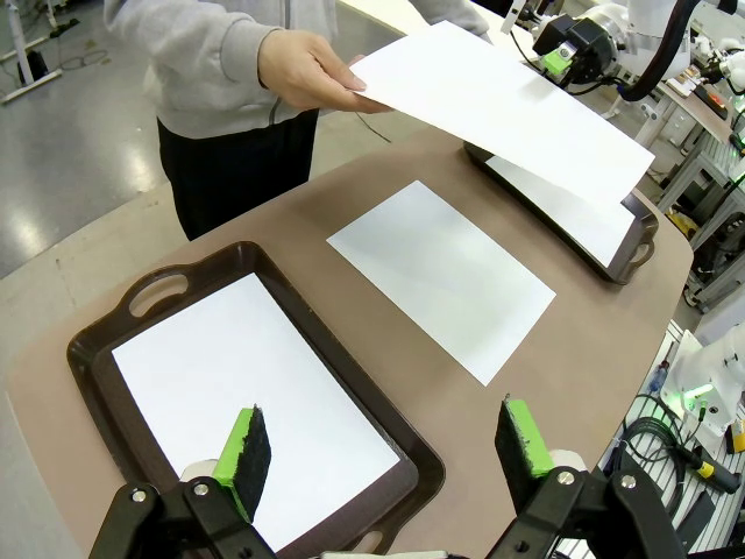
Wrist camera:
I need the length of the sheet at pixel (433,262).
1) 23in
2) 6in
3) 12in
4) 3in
3) 12in
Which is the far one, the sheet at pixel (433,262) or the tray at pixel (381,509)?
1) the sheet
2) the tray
1) the sheet
